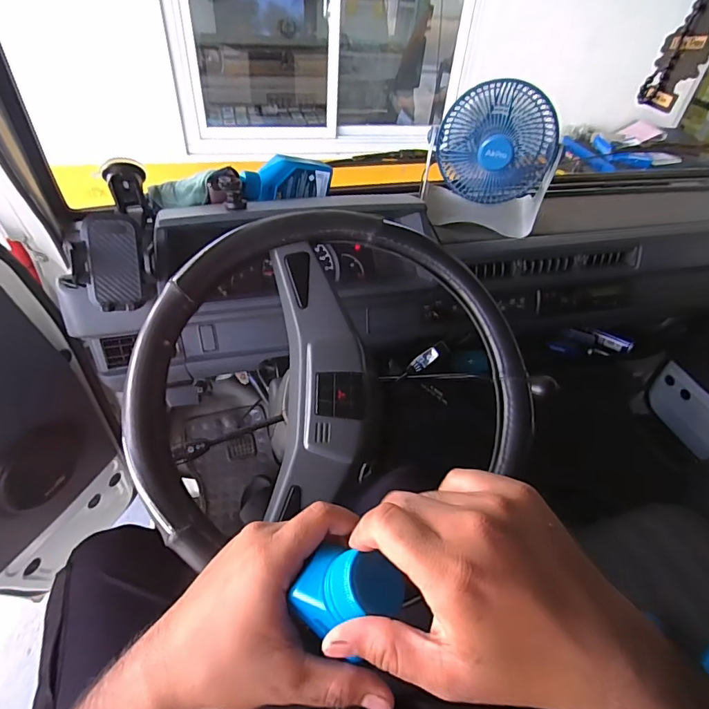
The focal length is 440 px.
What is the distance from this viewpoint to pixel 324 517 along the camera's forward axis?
10.43 inches

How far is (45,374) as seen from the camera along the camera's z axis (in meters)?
0.772

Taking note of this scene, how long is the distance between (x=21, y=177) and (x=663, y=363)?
162.2 cm

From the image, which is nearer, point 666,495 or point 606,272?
point 606,272

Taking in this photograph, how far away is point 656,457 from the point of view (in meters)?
1.260

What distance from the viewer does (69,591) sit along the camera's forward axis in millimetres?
501

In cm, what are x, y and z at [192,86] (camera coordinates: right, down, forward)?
(-87.6, -145.1, 239.8)

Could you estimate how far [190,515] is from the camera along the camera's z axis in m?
0.381

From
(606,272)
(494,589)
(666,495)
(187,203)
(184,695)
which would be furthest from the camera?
(666,495)

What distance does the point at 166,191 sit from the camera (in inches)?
27.33

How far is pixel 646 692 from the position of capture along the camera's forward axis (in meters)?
0.195

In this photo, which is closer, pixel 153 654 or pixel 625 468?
pixel 153 654

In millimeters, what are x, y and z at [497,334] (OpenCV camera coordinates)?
(154, -21, 477)

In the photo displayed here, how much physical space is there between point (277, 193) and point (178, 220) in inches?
7.41

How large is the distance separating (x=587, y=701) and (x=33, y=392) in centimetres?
86.8

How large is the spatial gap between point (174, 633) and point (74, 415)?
0.735 meters

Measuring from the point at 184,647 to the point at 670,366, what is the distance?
1543 mm

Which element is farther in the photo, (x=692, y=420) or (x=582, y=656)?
(x=692, y=420)

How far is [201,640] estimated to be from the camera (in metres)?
0.237

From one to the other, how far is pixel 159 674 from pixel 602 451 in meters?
1.382

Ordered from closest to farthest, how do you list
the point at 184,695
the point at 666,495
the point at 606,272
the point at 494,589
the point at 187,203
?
the point at 494,589, the point at 184,695, the point at 187,203, the point at 606,272, the point at 666,495

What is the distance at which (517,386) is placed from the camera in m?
0.466

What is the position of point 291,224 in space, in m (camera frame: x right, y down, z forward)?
(-0.068, -0.139, 0.476)
